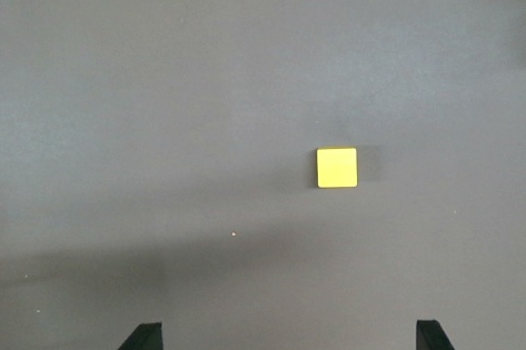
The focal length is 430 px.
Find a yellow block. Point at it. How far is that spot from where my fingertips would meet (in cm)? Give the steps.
Where the fingertips would meet: pixel (290, 329), depth ~ 16.4 cm
Yellow block: pixel (336, 162), depth ~ 56.1 cm
Forward = object depth - fingertip depth = 56.1 - 16.4 = 39.7 cm
Right of the fingertips ~ 3.4 cm
Down from the fingertips ~ -7.3 cm
Distance = sqrt(forward**2 + right**2 + down**2) = sqrt(39.7**2 + 3.4**2 + (-7.3)**2) = 40.5 cm
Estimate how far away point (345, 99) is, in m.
0.59
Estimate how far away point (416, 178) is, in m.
0.60
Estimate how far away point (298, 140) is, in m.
0.59
